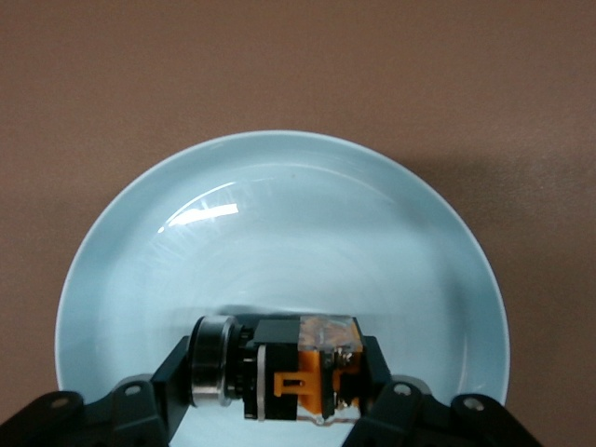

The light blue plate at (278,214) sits 156mm from the camera.
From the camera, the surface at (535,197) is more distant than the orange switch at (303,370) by 28mm.
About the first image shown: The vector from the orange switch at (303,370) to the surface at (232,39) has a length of 140mm.
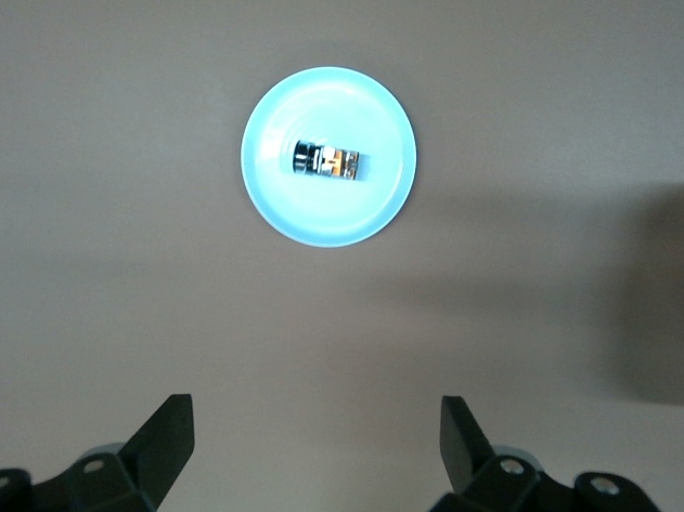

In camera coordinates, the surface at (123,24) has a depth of 447mm.
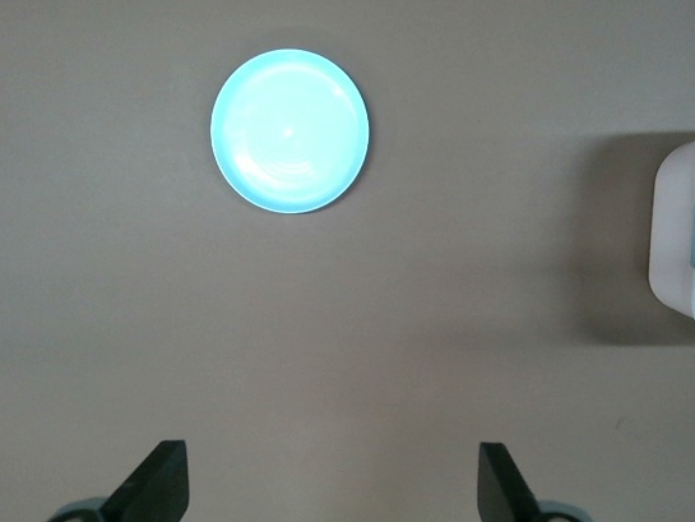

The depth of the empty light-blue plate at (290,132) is 596mm.
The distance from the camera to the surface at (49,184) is 627mm.
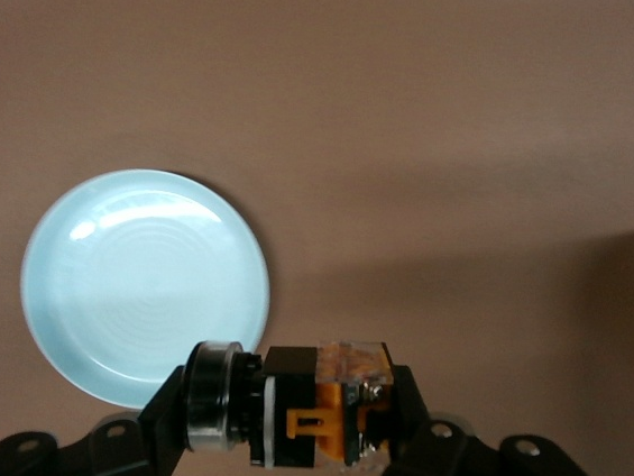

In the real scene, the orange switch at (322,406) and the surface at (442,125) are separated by 272mm, point to point.
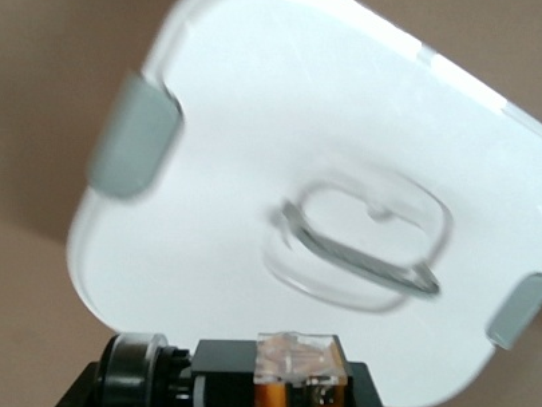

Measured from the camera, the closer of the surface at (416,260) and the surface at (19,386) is the surface at (416,260).
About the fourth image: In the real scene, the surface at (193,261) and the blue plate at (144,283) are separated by 43mm, point to point.
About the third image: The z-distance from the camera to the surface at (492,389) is 619mm.
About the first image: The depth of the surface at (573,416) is 164mm.
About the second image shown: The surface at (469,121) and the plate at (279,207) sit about 225mm from each other.
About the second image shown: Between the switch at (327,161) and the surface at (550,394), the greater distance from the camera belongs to the surface at (550,394).
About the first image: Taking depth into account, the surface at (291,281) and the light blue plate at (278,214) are 30mm apart.
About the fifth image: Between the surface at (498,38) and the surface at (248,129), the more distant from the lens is the surface at (498,38).
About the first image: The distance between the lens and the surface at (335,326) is 147mm.
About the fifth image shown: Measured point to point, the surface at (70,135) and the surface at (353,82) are 241mm apart.
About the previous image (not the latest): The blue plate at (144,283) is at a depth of 343mm.
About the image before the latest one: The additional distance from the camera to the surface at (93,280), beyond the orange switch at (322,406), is 212mm.
